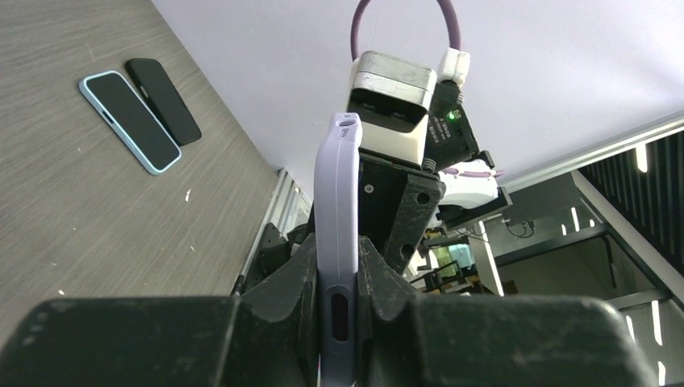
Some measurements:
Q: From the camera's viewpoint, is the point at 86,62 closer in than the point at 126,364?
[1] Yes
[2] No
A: 2
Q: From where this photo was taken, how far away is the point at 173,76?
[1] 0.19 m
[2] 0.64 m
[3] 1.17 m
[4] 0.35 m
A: 2
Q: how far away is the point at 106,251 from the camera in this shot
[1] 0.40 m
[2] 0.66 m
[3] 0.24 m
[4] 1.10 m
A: 1
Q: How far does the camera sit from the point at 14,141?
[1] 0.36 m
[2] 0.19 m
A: 1
